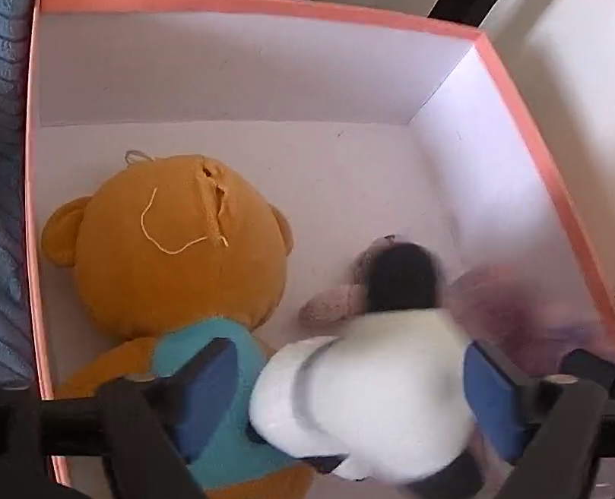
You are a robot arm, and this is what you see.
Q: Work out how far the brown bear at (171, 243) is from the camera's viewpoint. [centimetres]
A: About 25.3 centimeters from the camera.
